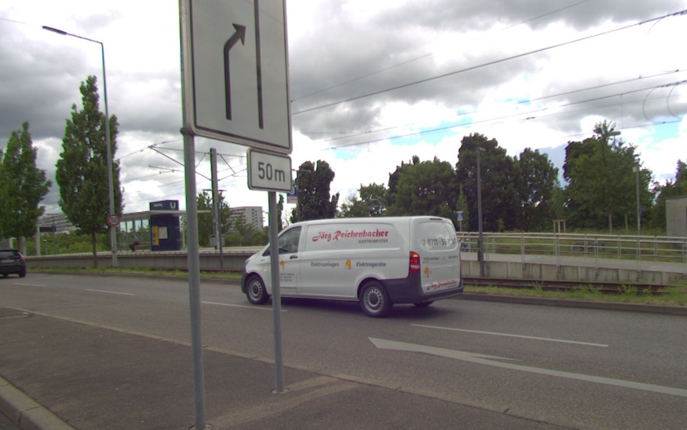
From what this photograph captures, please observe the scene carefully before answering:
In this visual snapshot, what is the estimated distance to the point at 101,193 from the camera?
2603cm

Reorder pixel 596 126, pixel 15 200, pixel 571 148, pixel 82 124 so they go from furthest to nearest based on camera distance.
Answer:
1. pixel 571 148
2. pixel 15 200
3. pixel 596 126
4. pixel 82 124

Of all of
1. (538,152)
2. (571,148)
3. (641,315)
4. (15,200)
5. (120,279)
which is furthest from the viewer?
(538,152)

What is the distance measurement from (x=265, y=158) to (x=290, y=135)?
1.39 feet

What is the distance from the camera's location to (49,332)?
7.48m

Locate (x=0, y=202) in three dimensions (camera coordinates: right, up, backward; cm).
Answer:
(-2276, 77, -3283)

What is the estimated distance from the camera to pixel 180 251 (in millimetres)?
35265

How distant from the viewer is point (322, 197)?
58.0 meters

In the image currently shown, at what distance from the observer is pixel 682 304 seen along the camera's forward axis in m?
8.51

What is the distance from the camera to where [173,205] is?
3501 cm

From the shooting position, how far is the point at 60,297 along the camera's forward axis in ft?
45.7

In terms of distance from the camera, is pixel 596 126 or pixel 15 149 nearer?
pixel 596 126

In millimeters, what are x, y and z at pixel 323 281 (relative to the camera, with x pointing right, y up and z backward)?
(-379, -1275, -9500)

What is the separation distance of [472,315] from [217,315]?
16.6 ft

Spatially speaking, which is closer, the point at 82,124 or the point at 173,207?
the point at 82,124

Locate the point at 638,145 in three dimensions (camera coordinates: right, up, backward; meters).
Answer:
(18.00, 4.11, -28.94)

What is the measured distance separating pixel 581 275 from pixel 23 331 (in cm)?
1516

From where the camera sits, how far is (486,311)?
30.3ft

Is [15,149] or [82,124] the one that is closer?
[82,124]

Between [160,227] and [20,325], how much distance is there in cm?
2816

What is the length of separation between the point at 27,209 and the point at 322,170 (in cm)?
3124

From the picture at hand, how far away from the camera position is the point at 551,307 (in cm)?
952

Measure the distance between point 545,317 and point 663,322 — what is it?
1781 millimetres
